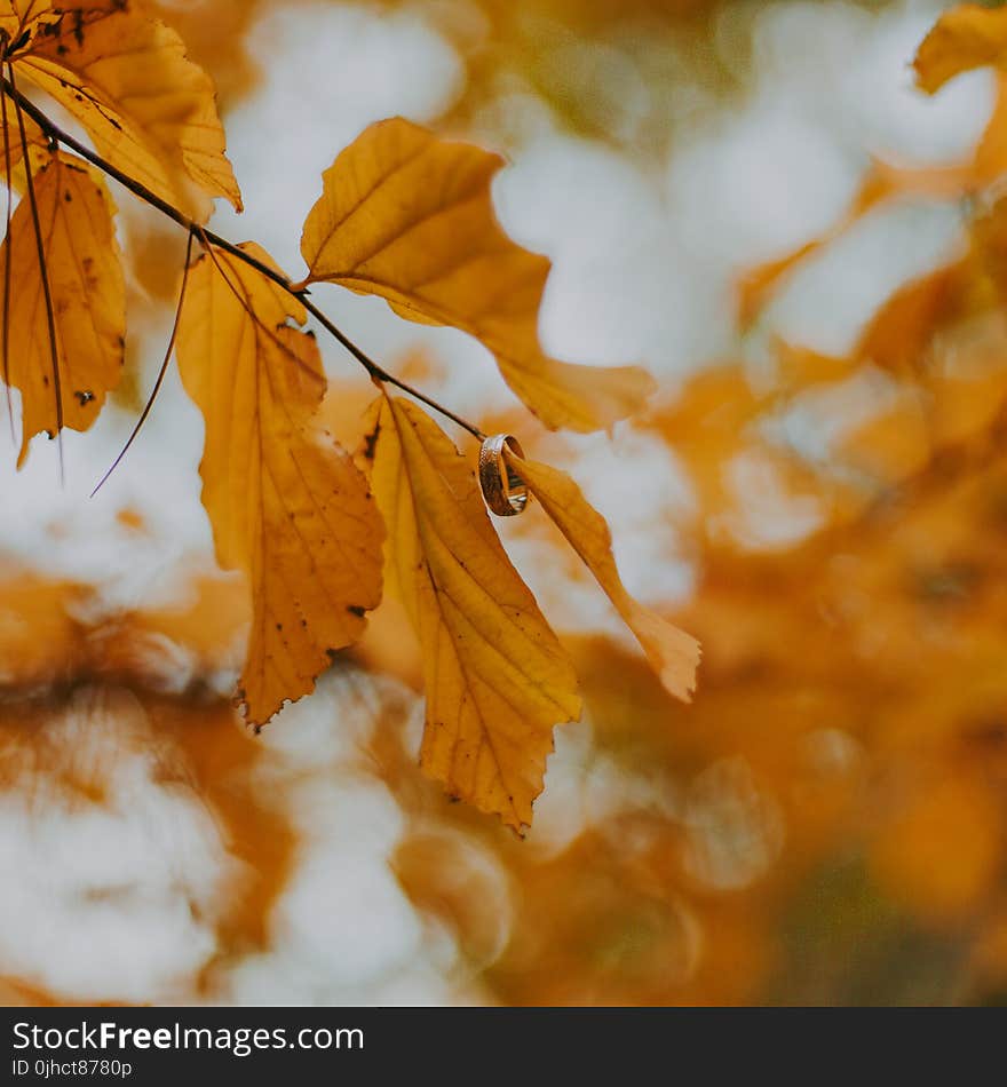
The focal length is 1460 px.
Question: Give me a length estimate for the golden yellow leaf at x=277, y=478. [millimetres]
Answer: 110 mm

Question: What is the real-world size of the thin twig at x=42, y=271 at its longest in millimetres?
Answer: 106 mm

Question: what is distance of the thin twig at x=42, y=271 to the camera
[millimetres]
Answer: 362 mm

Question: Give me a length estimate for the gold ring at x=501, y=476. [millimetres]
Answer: 20 mm

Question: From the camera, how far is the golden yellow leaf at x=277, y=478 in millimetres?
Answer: 368 mm

